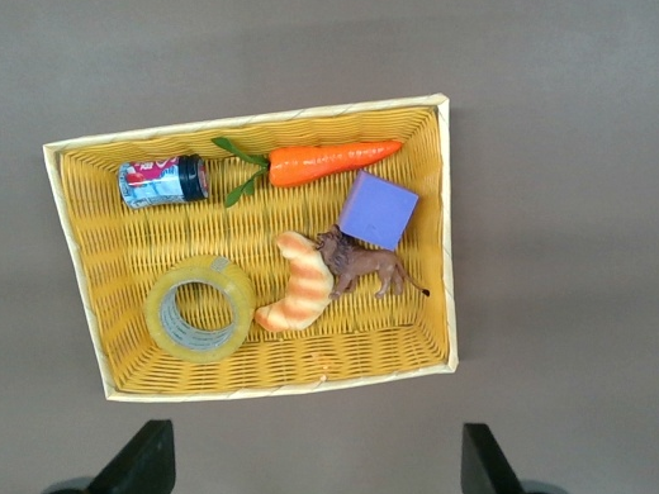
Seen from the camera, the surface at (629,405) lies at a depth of fifty-nine centimetres.
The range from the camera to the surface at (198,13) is fifty-one centimetres.
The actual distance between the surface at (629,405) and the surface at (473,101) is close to forty-three centimetres.
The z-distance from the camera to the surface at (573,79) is fifty-two centimetres.
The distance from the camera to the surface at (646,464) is sixty-one centimetres.
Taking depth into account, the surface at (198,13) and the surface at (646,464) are seventy-seven centimetres apart.
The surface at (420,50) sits fifty-one centimetres from the camera.
